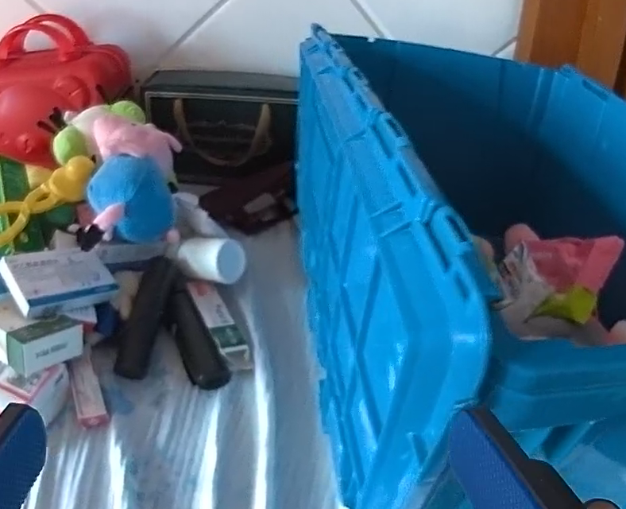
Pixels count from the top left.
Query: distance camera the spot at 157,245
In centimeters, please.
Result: approx. 57.5cm
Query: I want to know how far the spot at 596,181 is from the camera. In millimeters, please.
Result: approx. 561mm
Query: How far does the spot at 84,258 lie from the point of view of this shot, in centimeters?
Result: approx. 48.2cm
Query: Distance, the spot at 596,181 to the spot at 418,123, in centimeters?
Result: approx. 25.5cm
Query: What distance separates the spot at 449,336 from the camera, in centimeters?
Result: approx. 15.7cm
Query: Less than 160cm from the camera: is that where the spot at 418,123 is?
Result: yes
